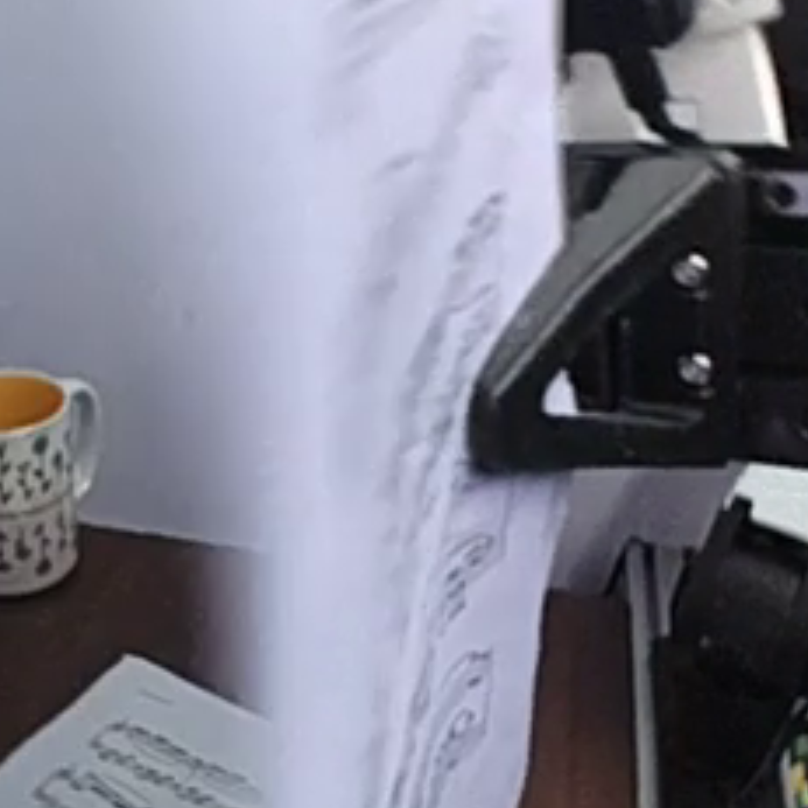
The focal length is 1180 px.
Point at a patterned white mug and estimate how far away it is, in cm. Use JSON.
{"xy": [12, 435], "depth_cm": 66.9}
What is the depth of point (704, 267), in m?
0.224
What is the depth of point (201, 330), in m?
0.796
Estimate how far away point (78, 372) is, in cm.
83.6
